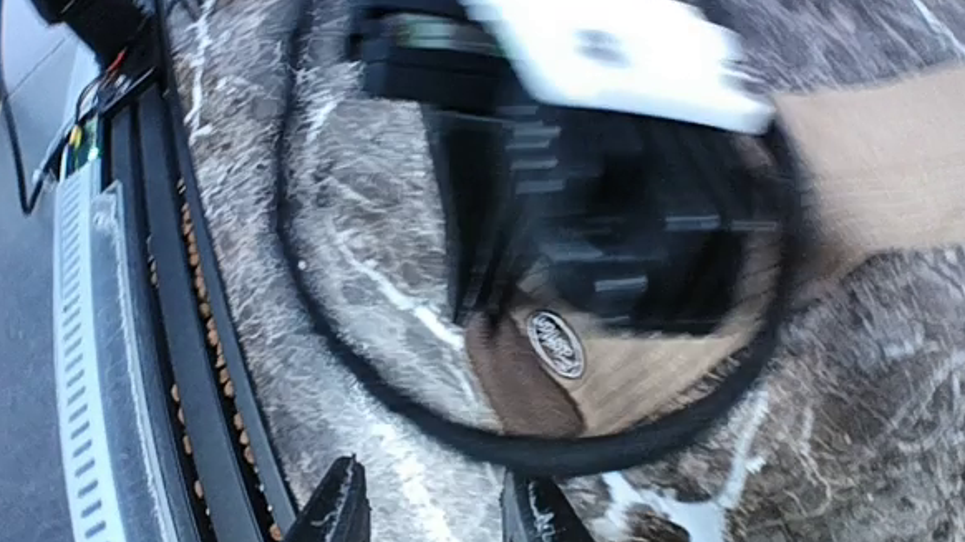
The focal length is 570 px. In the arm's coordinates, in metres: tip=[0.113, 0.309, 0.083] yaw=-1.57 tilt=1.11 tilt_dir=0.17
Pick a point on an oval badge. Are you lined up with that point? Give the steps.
Oval badge: pixel (554, 340)
Where the gripper would land if it went straight down: (523, 509)
Gap right in the picture ≈ 0.014 m
Gap up in the picture ≈ 0.055 m
Picture right, in the arm's axes = (cos(yaw), sin(yaw)) = (cos(-1.57), sin(-1.57)) = (0.001, -1.000)
Picture up, in the arm's axes = (-sin(yaw), cos(yaw)) = (1.000, 0.001)
Move = gap right × picture right + gap up × picture up = 0.014 × (0.001, -1.000) + 0.055 × (1.000, 0.001) = (0.055, -0.014) m
Goal = tip + move = (0.113, 0.309) + (0.055, -0.014) = (0.168, 0.295) m
Length of the move = √(0.055² + (-0.014)²) = 0.057 m
Lined up (within 0.02 m)? 0.057 ≥ 0.02, so no
